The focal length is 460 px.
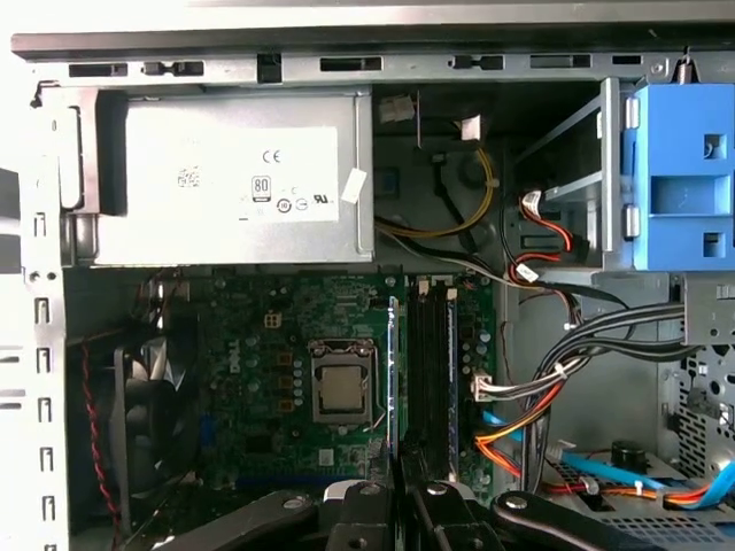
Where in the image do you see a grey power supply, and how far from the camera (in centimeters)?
(219,185), 21.0 centimeters

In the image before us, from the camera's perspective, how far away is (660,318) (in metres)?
0.261

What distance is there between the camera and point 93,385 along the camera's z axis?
21.2 centimetres

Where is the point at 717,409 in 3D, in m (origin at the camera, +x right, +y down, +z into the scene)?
(0.249, 0.090, 0.319)

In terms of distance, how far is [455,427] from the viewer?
0.325 meters

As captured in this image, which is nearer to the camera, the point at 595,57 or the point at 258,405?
the point at 595,57

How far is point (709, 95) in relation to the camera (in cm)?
19.3

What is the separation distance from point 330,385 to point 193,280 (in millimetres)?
131

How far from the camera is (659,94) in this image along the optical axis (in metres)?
0.194

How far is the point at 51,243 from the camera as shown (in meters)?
0.198

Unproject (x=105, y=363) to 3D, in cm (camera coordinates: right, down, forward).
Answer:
(-12.4, 3.9, 21.6)

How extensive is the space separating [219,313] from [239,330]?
0.065 feet

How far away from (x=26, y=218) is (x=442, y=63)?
0.195 metres

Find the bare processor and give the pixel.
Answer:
[341, 392]

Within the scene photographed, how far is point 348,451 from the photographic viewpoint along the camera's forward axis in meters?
0.357

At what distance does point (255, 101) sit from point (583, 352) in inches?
9.77

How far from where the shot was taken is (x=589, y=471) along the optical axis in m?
0.316

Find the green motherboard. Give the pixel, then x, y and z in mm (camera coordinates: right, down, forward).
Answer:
(265,380), at (-78, 77, 356)

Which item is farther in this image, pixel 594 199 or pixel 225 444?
pixel 225 444

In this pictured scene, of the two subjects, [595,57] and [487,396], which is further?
[487,396]
